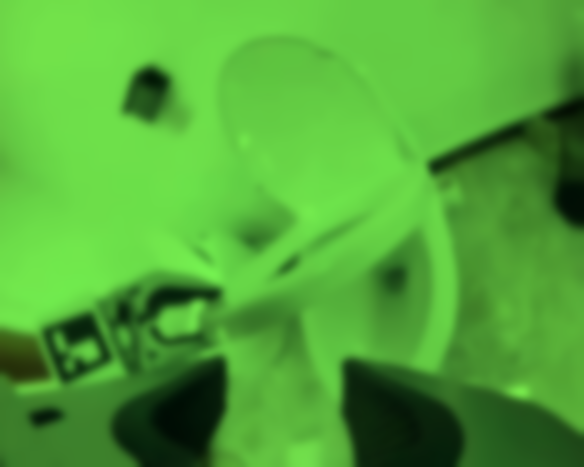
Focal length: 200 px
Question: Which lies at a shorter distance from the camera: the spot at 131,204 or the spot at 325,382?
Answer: the spot at 325,382

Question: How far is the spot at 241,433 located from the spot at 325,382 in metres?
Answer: 1.10 meters

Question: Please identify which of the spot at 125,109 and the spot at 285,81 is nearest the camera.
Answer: the spot at 285,81

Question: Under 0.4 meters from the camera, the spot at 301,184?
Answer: nope

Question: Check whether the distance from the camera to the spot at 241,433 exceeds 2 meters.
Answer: nope

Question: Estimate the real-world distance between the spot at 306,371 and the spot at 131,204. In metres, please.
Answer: 1.42 meters

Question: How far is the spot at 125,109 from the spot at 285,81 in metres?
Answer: 0.63 meters

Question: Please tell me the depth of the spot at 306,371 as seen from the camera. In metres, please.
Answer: 0.79 meters

